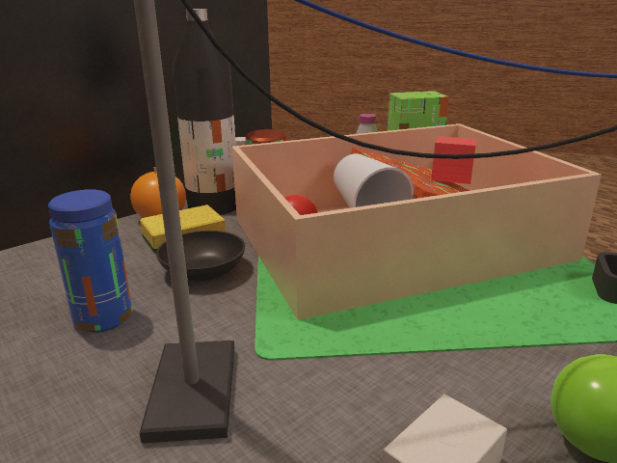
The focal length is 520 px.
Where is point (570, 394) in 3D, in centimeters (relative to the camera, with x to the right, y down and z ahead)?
(19.5, 12.2, 39.2)

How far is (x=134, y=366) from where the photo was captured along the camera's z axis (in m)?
0.51

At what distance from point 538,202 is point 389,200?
0.583ft

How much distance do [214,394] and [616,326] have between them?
42.6 centimetres

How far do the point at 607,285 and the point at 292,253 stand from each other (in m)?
0.36

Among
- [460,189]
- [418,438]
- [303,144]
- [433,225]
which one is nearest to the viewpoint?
[418,438]

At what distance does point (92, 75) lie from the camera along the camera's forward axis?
88.9 cm

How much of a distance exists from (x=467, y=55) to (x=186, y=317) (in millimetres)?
298

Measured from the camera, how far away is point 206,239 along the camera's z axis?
723 mm

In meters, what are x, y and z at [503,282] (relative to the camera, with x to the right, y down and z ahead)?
(0.241, 0.063, 0.649)

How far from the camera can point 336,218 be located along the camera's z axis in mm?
545

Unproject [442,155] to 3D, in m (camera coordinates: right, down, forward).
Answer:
(0.103, -0.058, 0.401)

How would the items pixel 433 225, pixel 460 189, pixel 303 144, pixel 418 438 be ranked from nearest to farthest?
pixel 418 438, pixel 433 225, pixel 460 189, pixel 303 144

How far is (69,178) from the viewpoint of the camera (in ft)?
3.01

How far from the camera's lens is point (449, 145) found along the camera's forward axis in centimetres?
72.0

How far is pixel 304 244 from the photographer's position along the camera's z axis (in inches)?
21.40

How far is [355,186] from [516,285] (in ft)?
0.76

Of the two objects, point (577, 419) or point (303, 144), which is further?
point (303, 144)

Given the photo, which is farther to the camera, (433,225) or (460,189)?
(460,189)

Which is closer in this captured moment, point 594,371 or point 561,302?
point 594,371

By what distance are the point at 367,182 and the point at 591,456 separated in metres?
0.42

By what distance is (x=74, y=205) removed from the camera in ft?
1.68

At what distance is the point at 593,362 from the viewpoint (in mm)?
400
